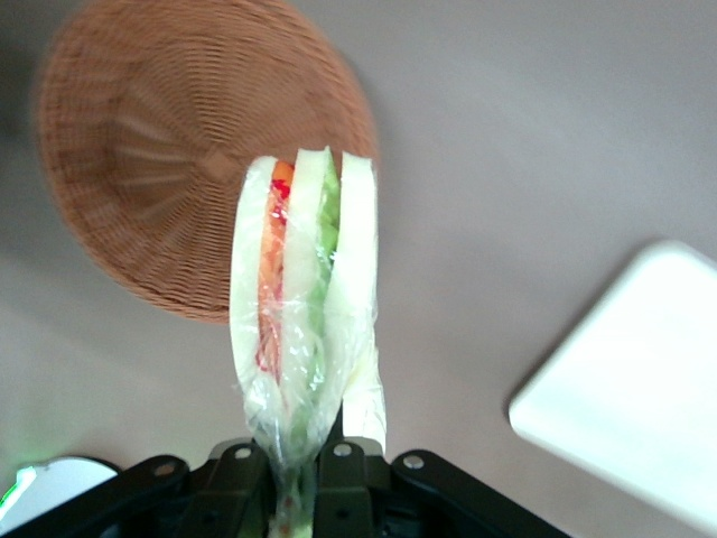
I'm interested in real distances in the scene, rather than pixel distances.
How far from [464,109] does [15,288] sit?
52.6 centimetres

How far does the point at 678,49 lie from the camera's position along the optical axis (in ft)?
1.192

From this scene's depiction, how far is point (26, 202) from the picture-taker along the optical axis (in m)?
0.450

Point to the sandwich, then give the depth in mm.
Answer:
[304, 325], 128 mm

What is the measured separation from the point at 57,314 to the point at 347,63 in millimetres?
432

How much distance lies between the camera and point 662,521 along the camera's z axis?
1.879ft

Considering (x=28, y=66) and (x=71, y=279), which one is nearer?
(x=28, y=66)

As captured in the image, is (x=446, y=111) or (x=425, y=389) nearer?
(x=446, y=111)

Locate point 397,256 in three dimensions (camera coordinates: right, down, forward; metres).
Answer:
(0.037, -0.019, 0.451)

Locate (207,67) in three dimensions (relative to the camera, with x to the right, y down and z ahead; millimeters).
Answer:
(-134, -180, 376)

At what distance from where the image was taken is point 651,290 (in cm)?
44.6

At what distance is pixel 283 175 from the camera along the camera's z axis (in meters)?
0.160

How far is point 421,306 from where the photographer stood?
18.59 inches

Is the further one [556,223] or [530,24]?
[556,223]

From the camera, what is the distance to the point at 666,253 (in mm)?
429

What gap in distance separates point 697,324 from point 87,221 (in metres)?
0.624

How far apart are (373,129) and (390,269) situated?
142 mm

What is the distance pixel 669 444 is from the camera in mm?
522
